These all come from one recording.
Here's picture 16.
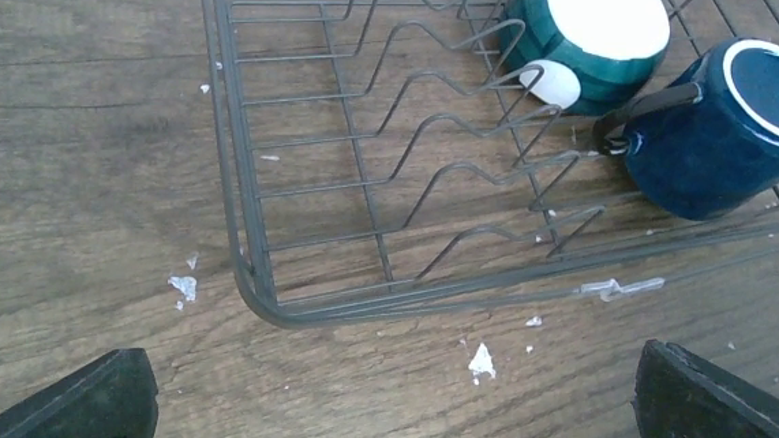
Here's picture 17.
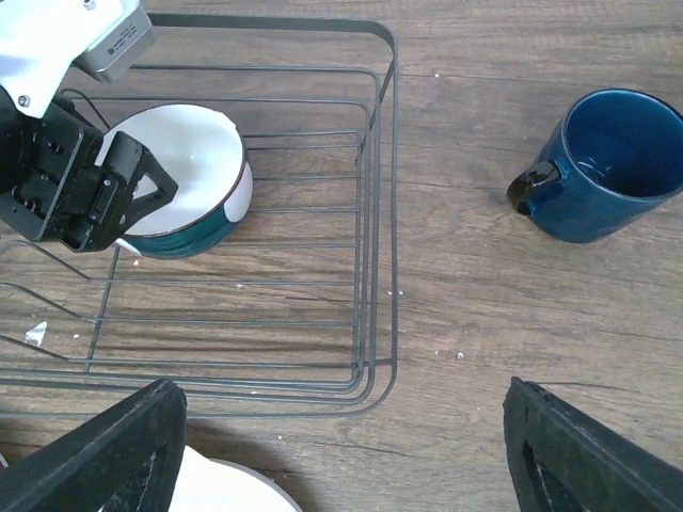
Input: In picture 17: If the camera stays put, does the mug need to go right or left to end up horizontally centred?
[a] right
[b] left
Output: [b]
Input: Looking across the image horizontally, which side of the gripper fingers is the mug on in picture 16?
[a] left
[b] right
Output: [b]
